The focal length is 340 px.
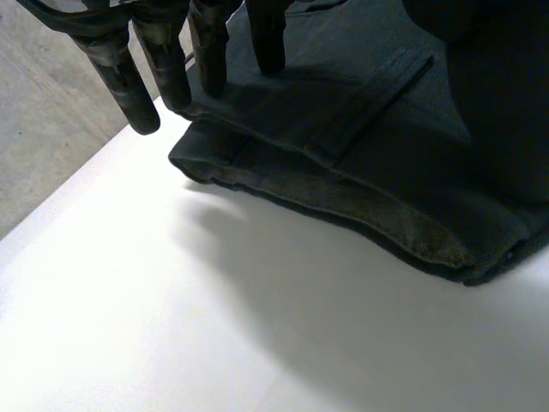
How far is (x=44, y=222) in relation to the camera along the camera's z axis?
0.400 metres

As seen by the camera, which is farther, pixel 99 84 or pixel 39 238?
pixel 99 84

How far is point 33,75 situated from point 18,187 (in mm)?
163

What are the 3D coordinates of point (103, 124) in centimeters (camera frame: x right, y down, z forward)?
(-28.1, -13.7, 54.6)

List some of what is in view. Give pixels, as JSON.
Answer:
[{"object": "garment", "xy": [360, 164]}]

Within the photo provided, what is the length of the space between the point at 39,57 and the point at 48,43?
2.4 cm

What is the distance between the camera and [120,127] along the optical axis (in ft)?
1.843

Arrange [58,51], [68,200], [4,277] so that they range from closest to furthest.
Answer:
1. [4,277]
2. [68,200]
3. [58,51]

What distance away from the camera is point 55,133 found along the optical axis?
50.8 centimetres

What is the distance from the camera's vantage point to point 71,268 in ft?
0.808

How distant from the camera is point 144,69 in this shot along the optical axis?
0.565 meters

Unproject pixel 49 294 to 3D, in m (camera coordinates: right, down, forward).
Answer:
(-0.160, 0.061, 0.236)

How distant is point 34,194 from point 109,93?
0.194m

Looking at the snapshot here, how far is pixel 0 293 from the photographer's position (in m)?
0.298

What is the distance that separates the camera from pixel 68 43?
0.497 meters

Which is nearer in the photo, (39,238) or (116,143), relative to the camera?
(39,238)

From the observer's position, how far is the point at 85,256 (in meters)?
0.246

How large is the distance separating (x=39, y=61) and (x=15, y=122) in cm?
9.5
